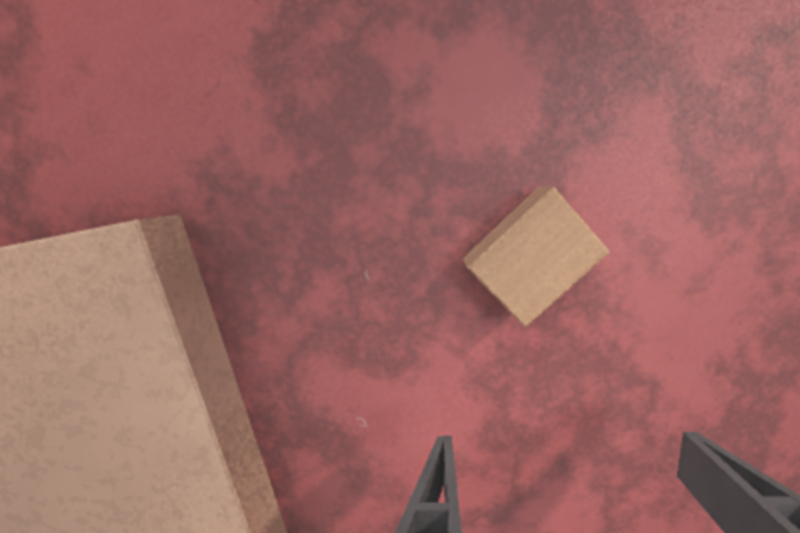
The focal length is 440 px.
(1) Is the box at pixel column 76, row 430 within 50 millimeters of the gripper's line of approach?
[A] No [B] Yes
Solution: A
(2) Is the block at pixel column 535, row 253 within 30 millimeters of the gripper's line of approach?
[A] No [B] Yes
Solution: A
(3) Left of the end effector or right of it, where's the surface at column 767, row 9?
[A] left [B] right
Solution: B
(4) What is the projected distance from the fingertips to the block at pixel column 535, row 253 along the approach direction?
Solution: 12 millimeters
